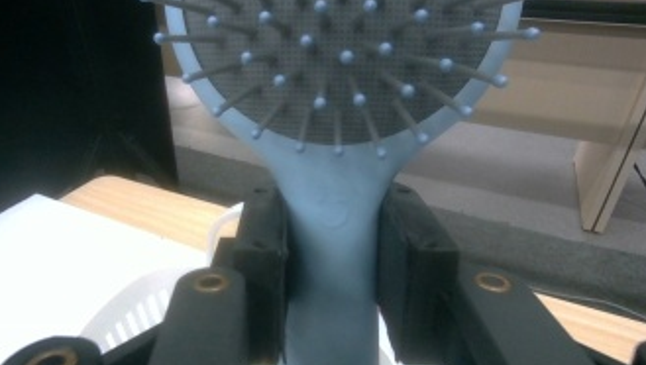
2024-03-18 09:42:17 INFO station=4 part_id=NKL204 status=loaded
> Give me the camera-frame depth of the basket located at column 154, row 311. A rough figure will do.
252 millimeters
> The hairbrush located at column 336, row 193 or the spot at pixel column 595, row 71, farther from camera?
the spot at pixel column 595, row 71
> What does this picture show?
A dark robotic gripper holds a light blue hairbrush upright by its handle, with a white basket and a wooden table behind it.
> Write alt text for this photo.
A blue paddle hairbrush gripped between two black jaws above a table.
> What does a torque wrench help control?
How tightly a bolt is turned
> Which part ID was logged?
The logged part ID is NKL204.
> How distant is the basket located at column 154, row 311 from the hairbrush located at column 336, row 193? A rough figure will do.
209 millimeters
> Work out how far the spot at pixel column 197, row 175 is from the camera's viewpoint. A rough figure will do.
1961 millimeters
